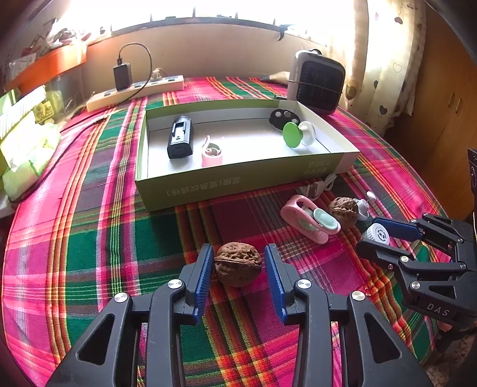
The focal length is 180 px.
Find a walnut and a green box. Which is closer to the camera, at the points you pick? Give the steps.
Walnut: pixel (237, 265), depth ≈ 10.2 cm
Green box: pixel (249, 143), depth ≈ 21.9 cm
Comparison: 10.2 < 21.9
Answer: walnut
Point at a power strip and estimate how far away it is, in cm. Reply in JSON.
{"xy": [169, 84], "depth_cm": 33.5}
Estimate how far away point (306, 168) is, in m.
0.170
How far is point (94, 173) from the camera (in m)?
0.164
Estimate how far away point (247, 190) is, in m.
0.164
